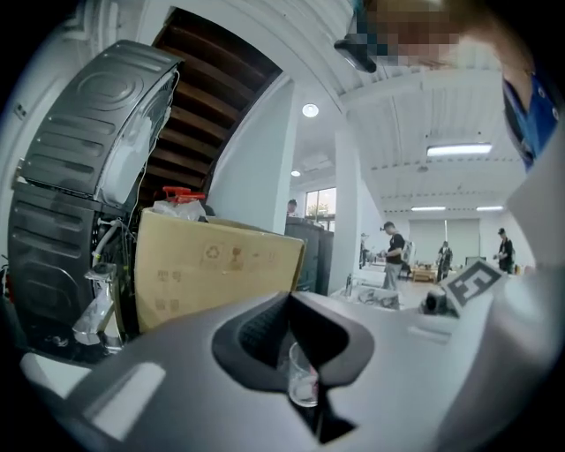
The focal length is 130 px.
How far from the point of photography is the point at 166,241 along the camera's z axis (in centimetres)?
23.0

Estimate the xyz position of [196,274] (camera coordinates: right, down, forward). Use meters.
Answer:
(-0.213, 0.116, 0.274)

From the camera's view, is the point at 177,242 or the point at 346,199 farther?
the point at 346,199

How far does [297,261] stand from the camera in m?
0.535

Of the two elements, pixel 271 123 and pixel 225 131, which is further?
pixel 225 131

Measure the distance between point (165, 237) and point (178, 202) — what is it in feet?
0.927

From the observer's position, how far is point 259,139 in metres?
1.105

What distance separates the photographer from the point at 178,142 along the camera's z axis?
1184 millimetres

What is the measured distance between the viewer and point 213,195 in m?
1.832

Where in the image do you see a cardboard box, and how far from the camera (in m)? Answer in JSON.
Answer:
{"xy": [217, 270], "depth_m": 0.307}

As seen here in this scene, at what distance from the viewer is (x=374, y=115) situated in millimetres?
1353

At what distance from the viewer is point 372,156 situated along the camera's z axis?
2.254 metres

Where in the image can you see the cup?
[304, 379]

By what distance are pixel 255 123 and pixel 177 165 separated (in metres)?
1.214

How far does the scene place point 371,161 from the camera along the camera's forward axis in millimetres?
2435

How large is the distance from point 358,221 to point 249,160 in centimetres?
125.1

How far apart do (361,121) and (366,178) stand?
155.5 centimetres

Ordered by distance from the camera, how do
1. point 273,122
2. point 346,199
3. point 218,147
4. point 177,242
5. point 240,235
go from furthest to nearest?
point 218,147 → point 346,199 → point 273,122 → point 240,235 → point 177,242

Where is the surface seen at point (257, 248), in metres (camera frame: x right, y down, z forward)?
(-0.082, 0.066, 0.380)
